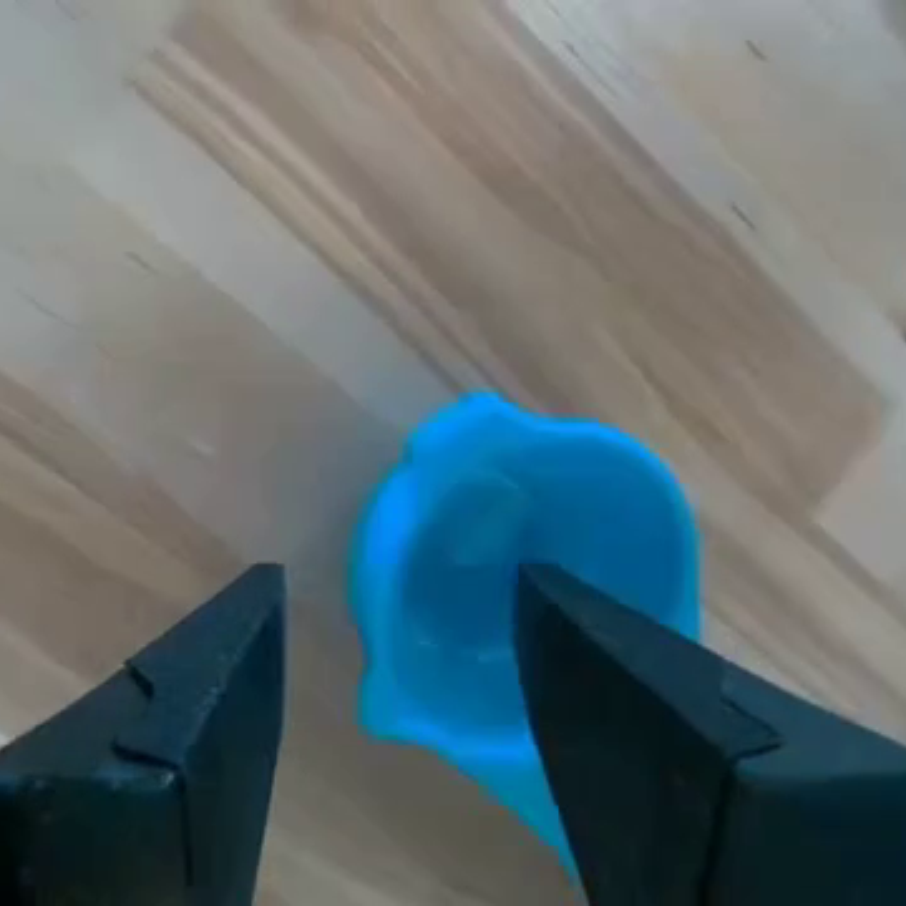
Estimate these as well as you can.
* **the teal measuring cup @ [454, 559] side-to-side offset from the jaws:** Right 1.2 centimetres.
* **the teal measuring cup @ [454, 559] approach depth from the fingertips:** 4.2 centimetres.
